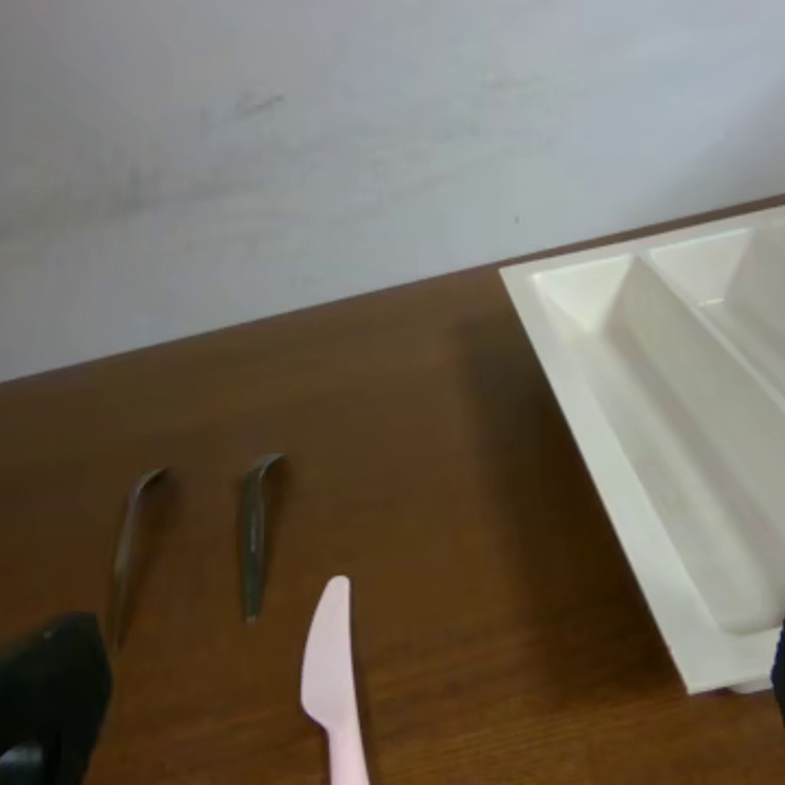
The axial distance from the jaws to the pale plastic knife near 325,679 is 13.9 centimetres.
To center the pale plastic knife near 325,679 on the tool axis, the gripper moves 5.0 centimetres to the left and 16.1 centimetres down.
